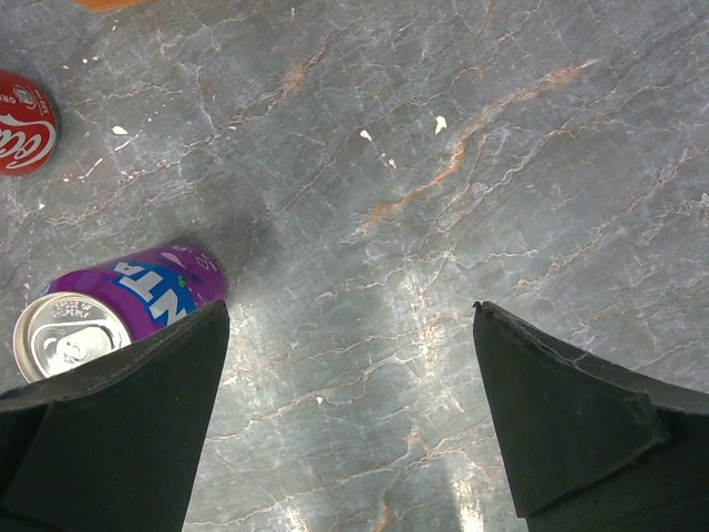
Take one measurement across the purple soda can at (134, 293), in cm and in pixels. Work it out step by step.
Real span ≈ 11.4 cm
Edge pixels: (13, 345), (212, 261)
Span in pixels = √((212 − 13)² + (345 − 261)²) = 216 px
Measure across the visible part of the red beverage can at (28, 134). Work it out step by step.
Real span ≈ 5.6 cm
Edge pixels: (28, 80), (28, 173)
Span in pixels = 173 − 80 = 93 px
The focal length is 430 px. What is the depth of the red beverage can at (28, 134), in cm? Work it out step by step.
Distance = focal length × real span ÷ span in pixels = 430 × 5.6 ÷ 93 = 25.9 cm
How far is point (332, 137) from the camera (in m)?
0.28
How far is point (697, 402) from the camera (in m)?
0.06
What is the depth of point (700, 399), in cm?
6.8
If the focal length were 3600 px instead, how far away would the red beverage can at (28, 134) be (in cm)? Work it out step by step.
Distance = focal length × real span ÷ span in pixels = 3600 × 5.6 ÷ 93 = 216.8 cm
